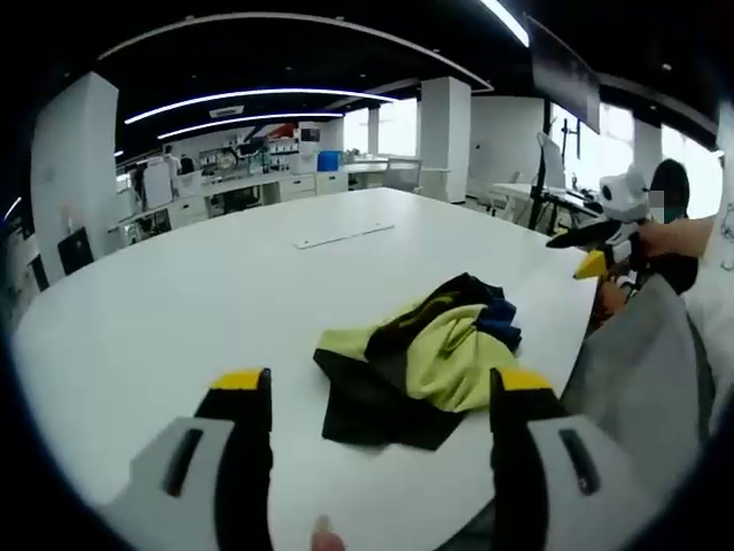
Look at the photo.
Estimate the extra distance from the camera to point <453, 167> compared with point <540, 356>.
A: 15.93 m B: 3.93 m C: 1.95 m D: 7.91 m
B
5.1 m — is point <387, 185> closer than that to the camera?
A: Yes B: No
A
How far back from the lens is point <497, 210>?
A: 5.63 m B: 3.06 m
B
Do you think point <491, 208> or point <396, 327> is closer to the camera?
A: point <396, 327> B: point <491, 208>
A
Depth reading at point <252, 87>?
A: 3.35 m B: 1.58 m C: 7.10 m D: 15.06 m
A
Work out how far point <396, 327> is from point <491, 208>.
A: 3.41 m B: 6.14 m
A
